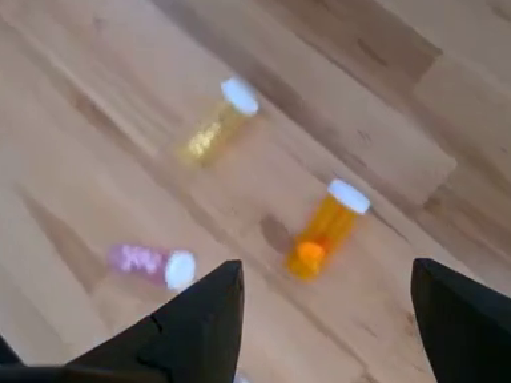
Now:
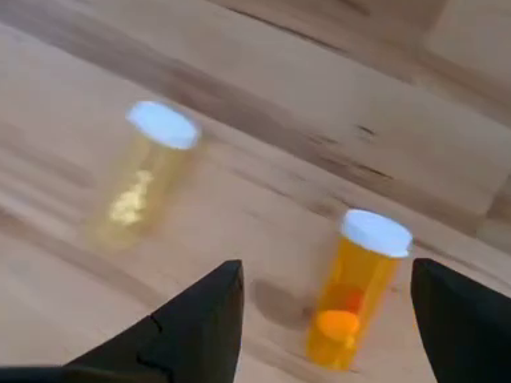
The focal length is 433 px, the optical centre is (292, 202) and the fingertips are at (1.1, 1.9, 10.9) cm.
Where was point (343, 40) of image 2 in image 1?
[364, 76]
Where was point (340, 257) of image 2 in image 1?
[321, 208]
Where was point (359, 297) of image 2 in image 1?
[326, 236]
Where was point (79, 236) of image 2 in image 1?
[161, 155]
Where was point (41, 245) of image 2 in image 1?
[134, 155]
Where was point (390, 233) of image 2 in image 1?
[357, 200]
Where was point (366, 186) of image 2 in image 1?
[351, 168]
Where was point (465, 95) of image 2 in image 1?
[427, 127]
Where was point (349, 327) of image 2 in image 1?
[316, 255]
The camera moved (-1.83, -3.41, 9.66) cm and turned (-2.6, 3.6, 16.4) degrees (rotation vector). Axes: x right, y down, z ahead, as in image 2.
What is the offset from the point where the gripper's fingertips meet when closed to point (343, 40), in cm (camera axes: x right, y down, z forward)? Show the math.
Match in image 1: (364, 76)
Lens distortion: small
Corrected for the turn = (364, 76) rotated by (2.6, -3.6, -16.4) degrees = (296, 44)
Disparity in x = 296 − 343 = -47 px
Pixels from centre = 296 − 292 = 4 px
Depth = (focal length × move right − pixels from centre × move ahead) / disparity = (433 × (-1.83) − 4 × 9.66) / (-47) = (-792.39 − 38.64) / (-47) = -831.03 / (-47) = 17.7 cm
Right of the camera = (x − centre x) × depth / focal length = (343 − 292) × 17.7 / 433 = 2.1 cm
Down from the camera = (y − centre y) × depth / focal length = (40 − 202) × 17.7 / 433 = -6.6 cm
From the fingertips = (right, down, depth) − fingertips = (2.1, -6.6, 17.7) − (1.1, 1.9, 10.9) = (1.0, -8.5, 6.8) cm
Is that point where the fingertips would close? no
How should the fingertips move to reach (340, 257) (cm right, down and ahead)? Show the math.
Match in image 1: (321, 208)
Lens distortion: small
Corrected for the turn = (321, 208) rotated by (2.6, -3.6, -16.4) degrees = (292, 184)
Disparity in y = 184 − 257 = -73 px
Pixels from centre = 184 − 202 = -18 px
Depth = (focal length × move down − pixels from centre × move ahead) / disparity = (433 × (-3.41) − (-18) × 9.66) / (-73) = (-1476.53 − (-173.88)) / (-73) = -1302.65 / (-73) = 17.8 cm
Right of the camera = (x − centre x) × depth / focal length = (340 − 292) × 17.8 / 433 = 2.0 cm
Down from the camera = (y − centre y) × depth / focal length = (257 − 202) × 17.8 / 433 = 2.3 cm
From the fingertips = (right, down, depth) − fingertips = (2.0, 2.3, 17.8) − (1.1, 1.9, 10.9) = (0.9, 0.4, 6.9) cm
Is that point where the fingertips would close? no
